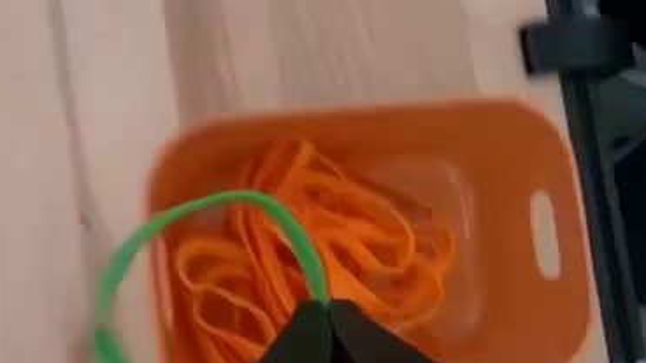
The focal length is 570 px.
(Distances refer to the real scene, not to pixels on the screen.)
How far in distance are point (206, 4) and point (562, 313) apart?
0.629 feet

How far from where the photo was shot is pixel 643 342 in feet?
0.913

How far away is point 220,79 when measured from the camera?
0.249 m

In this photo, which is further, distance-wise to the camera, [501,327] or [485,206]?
[485,206]

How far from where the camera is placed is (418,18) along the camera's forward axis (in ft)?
0.911

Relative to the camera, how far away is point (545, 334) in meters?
0.216

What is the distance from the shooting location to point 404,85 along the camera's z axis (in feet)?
0.887

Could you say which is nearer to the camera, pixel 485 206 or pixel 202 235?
pixel 202 235

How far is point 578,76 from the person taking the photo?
0.290 m

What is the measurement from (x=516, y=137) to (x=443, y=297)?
0.070m

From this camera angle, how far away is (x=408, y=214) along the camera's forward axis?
253 millimetres

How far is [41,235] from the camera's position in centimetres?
21.9

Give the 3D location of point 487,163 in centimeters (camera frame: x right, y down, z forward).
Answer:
(6.8, -0.7, 24.8)

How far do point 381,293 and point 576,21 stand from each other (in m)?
0.167

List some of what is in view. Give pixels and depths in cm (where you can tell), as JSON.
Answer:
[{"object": "orange basket", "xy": [527, 311], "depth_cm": 22.7}, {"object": "green band", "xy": [162, 249]}]

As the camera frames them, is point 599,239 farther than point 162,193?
Yes

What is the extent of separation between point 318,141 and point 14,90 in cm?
12.6

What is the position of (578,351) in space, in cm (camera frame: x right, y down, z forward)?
(8.9, 6.0, 20.3)
